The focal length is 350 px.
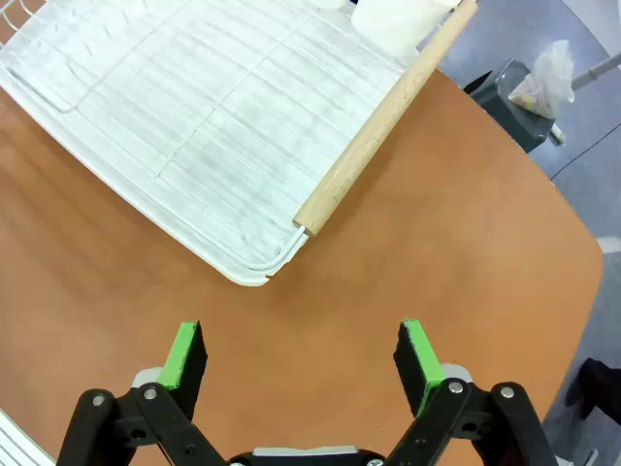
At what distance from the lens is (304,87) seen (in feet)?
1.071

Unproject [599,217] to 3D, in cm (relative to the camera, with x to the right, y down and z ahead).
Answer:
(141.7, -10.5, 131.6)

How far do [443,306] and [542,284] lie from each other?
0.154 m

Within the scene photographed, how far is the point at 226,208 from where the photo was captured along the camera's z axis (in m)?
0.297

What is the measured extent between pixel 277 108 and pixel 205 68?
0.086 metres

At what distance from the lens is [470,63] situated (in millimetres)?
1286

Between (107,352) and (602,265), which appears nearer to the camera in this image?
(107,352)

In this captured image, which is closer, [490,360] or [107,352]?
[107,352]

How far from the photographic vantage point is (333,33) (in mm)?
342

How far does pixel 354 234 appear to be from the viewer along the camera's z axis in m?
0.322

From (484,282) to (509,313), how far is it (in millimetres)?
53

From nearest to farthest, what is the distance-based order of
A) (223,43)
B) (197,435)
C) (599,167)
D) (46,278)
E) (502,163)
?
1. (197,435)
2. (46,278)
3. (223,43)
4. (502,163)
5. (599,167)

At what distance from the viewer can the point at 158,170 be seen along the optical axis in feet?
0.950

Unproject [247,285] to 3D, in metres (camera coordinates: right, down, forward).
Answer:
(-0.050, 0.037, 0.275)

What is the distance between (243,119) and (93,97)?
0.521 ft

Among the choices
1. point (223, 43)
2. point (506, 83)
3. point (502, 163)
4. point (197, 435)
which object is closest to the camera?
point (197, 435)

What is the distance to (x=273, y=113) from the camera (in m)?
0.316

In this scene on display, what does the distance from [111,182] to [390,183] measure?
25.7 cm

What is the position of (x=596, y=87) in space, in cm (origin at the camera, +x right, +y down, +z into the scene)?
(173.6, -92.1, 148.3)

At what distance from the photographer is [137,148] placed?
288mm

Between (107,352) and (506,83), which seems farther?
(506,83)

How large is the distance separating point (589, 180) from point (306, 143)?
171.7 cm

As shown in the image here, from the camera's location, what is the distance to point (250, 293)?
0.297 m
